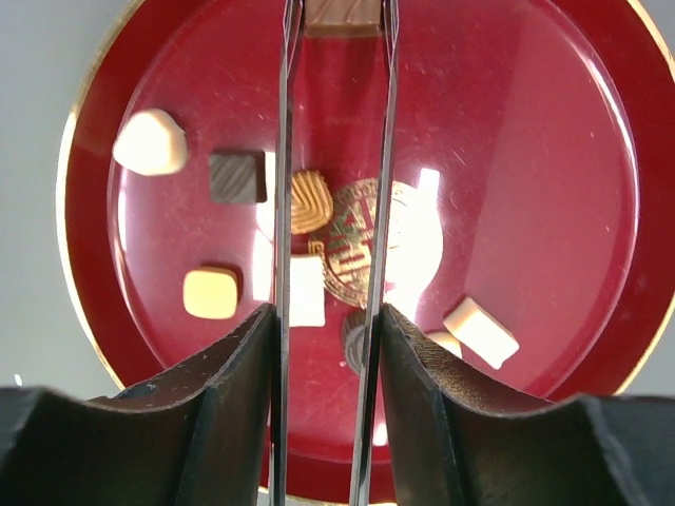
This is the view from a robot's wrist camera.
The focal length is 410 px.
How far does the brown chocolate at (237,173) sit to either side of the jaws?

left: 0.043 m

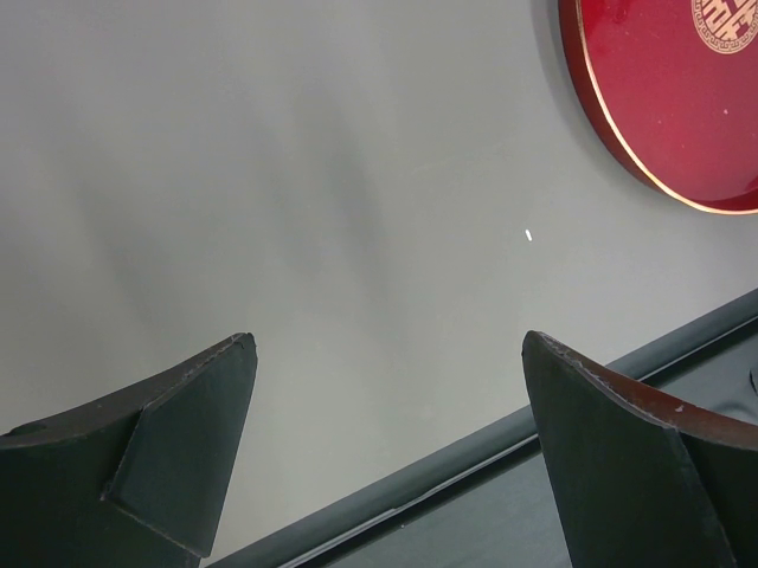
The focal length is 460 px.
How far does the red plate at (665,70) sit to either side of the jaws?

right: 0.193 m

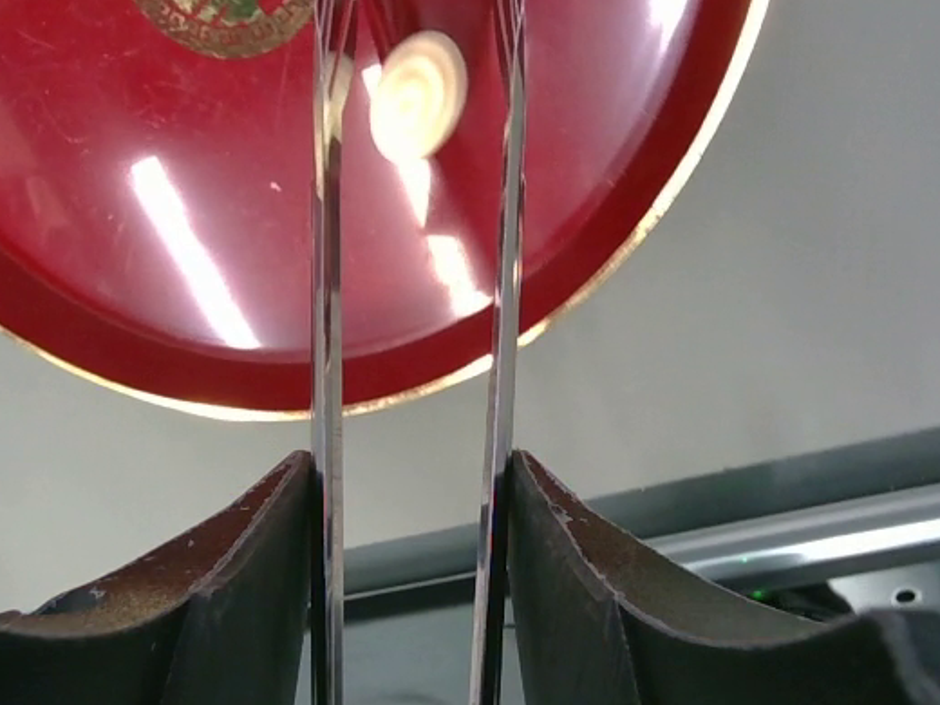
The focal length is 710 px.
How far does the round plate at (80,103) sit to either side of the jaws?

left: 0.112 m

